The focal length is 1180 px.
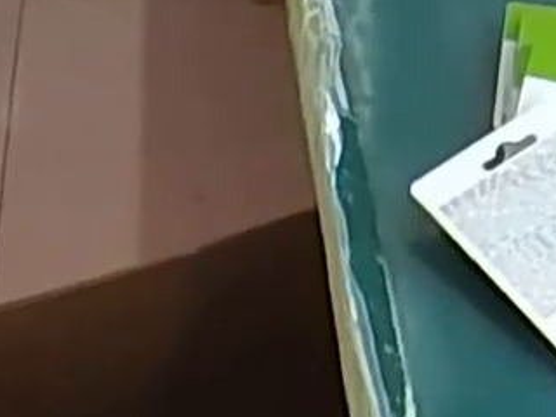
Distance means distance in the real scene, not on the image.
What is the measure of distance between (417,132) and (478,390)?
14.6 cm

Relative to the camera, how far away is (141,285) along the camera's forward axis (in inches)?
36.09

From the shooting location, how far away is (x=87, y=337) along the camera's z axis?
954mm

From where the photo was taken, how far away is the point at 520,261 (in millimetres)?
513

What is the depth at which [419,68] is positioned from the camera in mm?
636

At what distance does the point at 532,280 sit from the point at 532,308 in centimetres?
1.4

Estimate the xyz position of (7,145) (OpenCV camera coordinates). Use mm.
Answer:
(-479, -114, 2146)

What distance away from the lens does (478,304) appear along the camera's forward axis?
1.699ft

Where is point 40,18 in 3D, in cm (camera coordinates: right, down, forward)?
(-39.9, -32.2, 201.8)

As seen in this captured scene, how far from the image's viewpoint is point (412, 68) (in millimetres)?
639

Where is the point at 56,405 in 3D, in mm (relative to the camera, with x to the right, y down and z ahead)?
(-182, 163, 1004)

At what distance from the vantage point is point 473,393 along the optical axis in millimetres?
496

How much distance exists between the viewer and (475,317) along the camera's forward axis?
1.692 feet

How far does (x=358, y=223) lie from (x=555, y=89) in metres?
0.120

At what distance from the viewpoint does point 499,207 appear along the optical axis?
532mm
